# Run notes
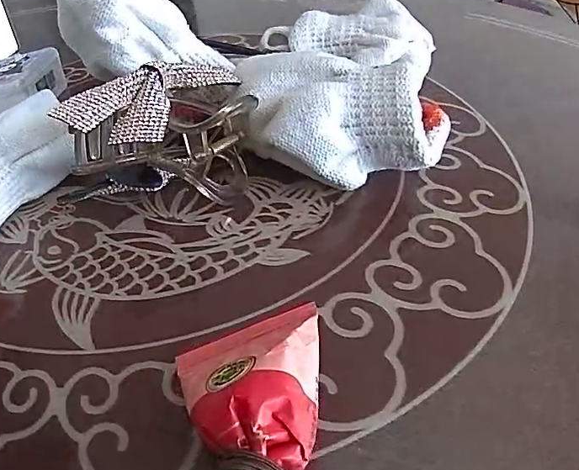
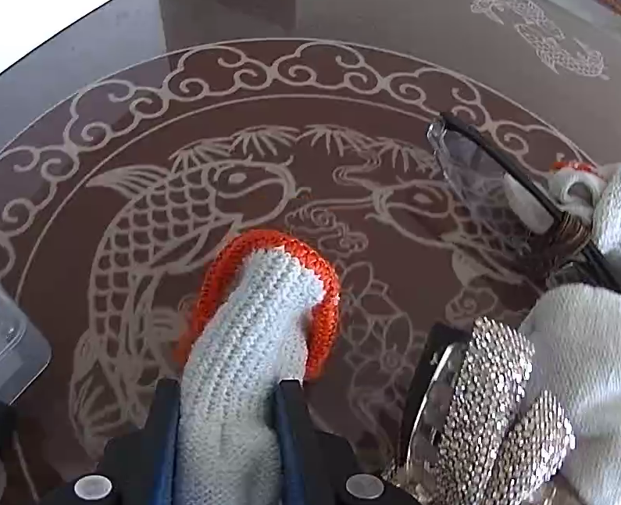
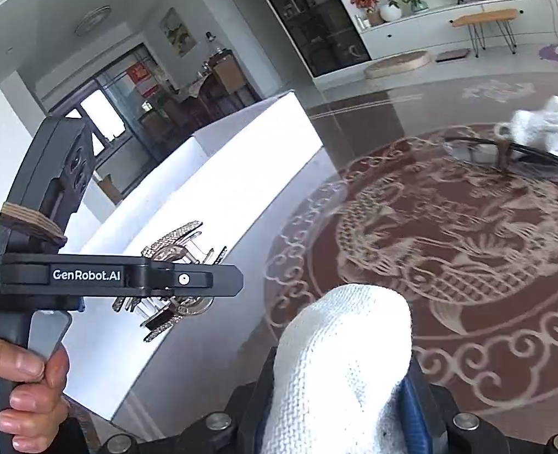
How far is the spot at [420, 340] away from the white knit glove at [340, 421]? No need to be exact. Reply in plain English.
Best guess: 0.15 metres.
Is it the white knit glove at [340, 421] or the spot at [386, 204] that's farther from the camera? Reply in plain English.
That would be the spot at [386, 204].
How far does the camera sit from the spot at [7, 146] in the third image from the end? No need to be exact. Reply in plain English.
0.20 metres or so.
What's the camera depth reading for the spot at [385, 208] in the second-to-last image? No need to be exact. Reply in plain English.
That's 0.18 metres.
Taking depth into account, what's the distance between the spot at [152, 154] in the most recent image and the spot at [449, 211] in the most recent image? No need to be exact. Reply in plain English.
I get 5.71 metres.
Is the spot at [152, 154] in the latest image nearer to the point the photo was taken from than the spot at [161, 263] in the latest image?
No.
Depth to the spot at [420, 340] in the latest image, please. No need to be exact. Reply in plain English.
The spot at [420, 340] in the latest image sits about 0.20 metres away.
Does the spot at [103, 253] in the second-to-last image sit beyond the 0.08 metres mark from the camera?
Yes.
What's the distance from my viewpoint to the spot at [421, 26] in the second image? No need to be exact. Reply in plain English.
Around 0.26 metres.
